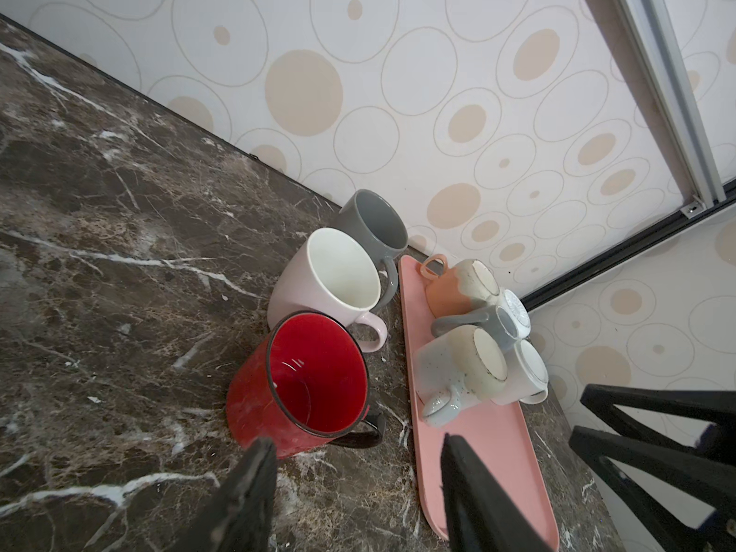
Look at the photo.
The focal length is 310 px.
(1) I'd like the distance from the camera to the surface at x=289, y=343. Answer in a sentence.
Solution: From where the picture was taken, the surface at x=289, y=343 is about 26.3 centimetres away.
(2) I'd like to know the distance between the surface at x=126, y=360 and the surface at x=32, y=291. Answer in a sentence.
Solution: The estimated distance from the surface at x=32, y=291 to the surface at x=126, y=360 is 7.3 centimetres.
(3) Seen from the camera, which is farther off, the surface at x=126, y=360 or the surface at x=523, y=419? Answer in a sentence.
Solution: Of the pair the surface at x=126, y=360 and the surface at x=523, y=419, the one farther out is the surface at x=523, y=419.
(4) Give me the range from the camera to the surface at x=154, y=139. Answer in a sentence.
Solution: The estimated depth of the surface at x=154, y=139 from the camera is 33.8 centimetres.
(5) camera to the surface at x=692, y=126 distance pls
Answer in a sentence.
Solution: Relative to the camera, the surface at x=692, y=126 sits at a depth of 50.0 centimetres.
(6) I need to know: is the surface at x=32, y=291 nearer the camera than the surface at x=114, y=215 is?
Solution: Yes.
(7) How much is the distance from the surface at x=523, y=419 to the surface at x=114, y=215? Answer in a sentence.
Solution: The Euclidean distance from the surface at x=523, y=419 to the surface at x=114, y=215 measures 61.7 centimetres.
